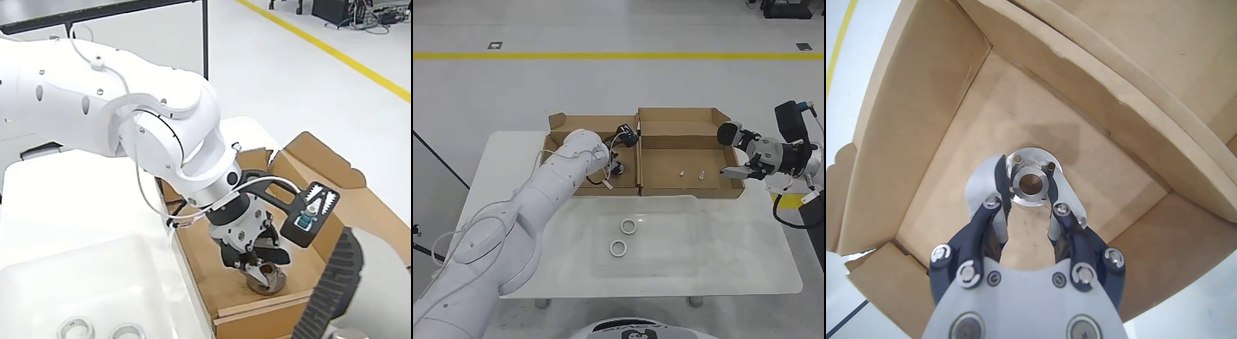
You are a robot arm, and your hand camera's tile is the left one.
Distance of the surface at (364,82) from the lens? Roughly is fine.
266 cm
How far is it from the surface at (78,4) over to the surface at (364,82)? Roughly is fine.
214 cm
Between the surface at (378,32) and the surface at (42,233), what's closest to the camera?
The surface at (42,233)
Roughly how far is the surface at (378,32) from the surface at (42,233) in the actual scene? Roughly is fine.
351 cm
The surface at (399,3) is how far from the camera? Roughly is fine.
383 cm
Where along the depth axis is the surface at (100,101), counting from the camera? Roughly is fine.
36 cm
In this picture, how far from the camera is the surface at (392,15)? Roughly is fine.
364 cm
